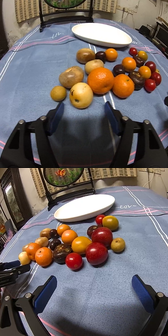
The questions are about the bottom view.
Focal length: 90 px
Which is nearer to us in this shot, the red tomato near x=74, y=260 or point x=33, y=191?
red tomato near x=74, y=260

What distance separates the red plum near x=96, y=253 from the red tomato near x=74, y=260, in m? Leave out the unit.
0.040

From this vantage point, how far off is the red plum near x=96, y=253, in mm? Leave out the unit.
136

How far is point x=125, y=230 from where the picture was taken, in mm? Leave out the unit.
196

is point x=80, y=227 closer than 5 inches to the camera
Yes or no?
no

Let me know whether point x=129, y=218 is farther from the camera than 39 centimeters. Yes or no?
no

